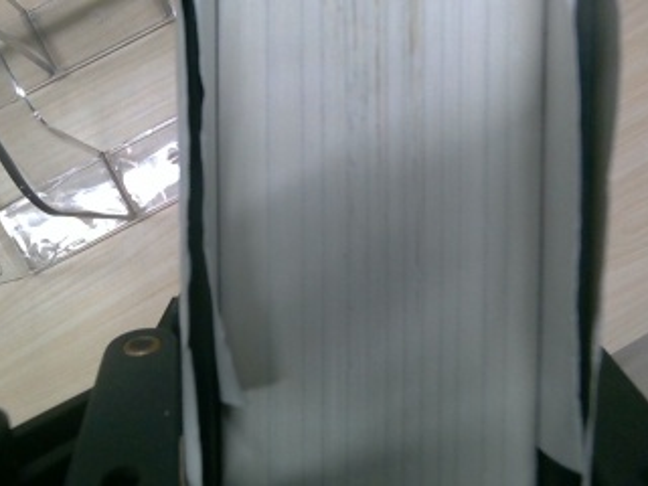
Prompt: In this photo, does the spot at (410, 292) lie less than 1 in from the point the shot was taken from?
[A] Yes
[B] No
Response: B

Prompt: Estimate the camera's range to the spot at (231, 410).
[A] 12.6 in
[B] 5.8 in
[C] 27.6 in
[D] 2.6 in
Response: D

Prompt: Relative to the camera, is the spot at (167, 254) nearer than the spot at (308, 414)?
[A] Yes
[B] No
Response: B

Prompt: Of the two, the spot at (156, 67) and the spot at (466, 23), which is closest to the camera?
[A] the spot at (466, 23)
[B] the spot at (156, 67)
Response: A

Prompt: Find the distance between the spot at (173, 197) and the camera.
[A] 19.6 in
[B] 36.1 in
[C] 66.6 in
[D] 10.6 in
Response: D

